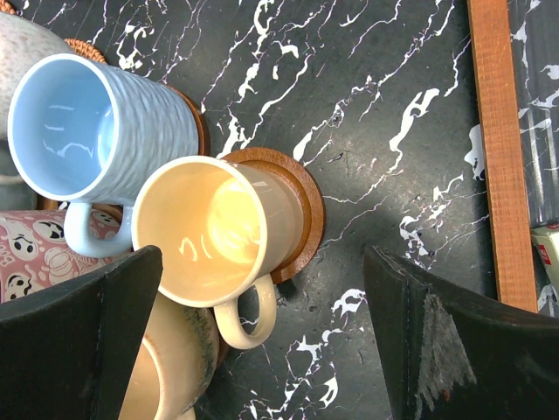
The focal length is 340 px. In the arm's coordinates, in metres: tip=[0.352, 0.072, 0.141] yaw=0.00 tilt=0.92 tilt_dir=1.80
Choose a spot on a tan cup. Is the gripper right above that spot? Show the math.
Tan cup: pixel (224, 220)
Going straight down, the gripper lands at: (309, 235)
Offset right in the picture ~ -0.048 m
Offset up in the picture ~ 0.012 m
Picture right, in the arm's axes = (cos(yaw), sin(yaw)) = (cos(0.00), sin(0.00)) = (1.000, 0.000)
Picture up, in the arm's axes = (-sin(yaw), cos(yaw)) = (0.000, 1.000)
Move = offset right * picture right + offset up * picture up = -0.048 * (1.000, 0.000) + 0.012 * (0.000, 1.000) = (-0.048, 0.012) m
Goal = tip + move = (0.352, 0.072) + (-0.048, 0.012) = (0.304, 0.084) m
Length of the move = sqrt((-0.048)**2 + 0.012**2) = 0.049 m
Lined up (within 0.02 m)? 0.049 >= 0.02, so no
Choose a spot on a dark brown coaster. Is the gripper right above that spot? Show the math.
Dark brown coaster: pixel (282, 165)
Going straight down, the gripper lands at: (309, 235)
Offset right in the picture ~ -0.020 m
Offset up in the picture ~ 0.053 m
Picture right, in the arm's axes = (cos(yaw), sin(yaw)) = (cos(0.00), sin(0.00)) = (1.000, 0.000)
Picture up, in the arm's axes = (-sin(yaw), cos(yaw)) = (0.000, 1.000)
Move = offset right * picture right + offset up * picture up = -0.020 * (1.000, 0.000) + 0.053 * (0.000, 1.000) = (-0.020, 0.053) m
Goal = tip + move = (0.352, 0.072) + (-0.020, 0.053) = (0.332, 0.125) m
Length of the move = sqrt((-0.020)**2 + 0.053**2) = 0.057 m
Lined up (within 0.02 m)? 0.057 >= 0.02, so no
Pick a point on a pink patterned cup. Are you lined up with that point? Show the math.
Pink patterned cup: pixel (37, 260)
Going straight down, the gripper lands at: (309, 235)
Offset right in the picture ~ -0.156 m
Offset up in the picture ~ -0.012 m
Picture right, in the arm's axes = (cos(yaw), sin(yaw)) = (cos(0.00), sin(0.00)) = (1.000, 0.000)
Picture up, in the arm's axes = (-sin(yaw), cos(yaw)) = (0.000, 1.000)
Move = offset right * picture right + offset up * picture up = -0.156 * (1.000, 0.000) + (-0.012) * (0.000, 1.000) = (-0.156, -0.012) m
Goal = tip + move = (0.352, 0.072) + (-0.156, -0.012) = (0.196, 0.060) m
Length of the move = sqrt((-0.156)**2 + (-0.012)**2) = 0.156 m
Lined up (within 0.02 m)? 0.156 >= 0.02, so no
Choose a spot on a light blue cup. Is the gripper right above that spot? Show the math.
Light blue cup: pixel (93, 127)
Going straight down, the gripper lands at: (309, 235)
Offset right in the picture ~ -0.164 m
Offset up in the picture ~ 0.085 m
Picture right, in the arm's axes = (cos(yaw), sin(yaw)) = (cos(0.00), sin(0.00)) = (1.000, 0.000)
Picture up, in the arm's axes = (-sin(yaw), cos(yaw)) = (0.000, 1.000)
Move = offset right * picture right + offset up * picture up = -0.164 * (1.000, 0.000) + 0.085 * (0.000, 1.000) = (-0.164, 0.085) m
Goal = tip + move = (0.352, 0.072) + (-0.164, 0.085) = (0.188, 0.157) m
Length of the move = sqrt((-0.164)**2 + 0.085**2) = 0.185 m
Lined up (within 0.02 m)? 0.185 >= 0.02, so no
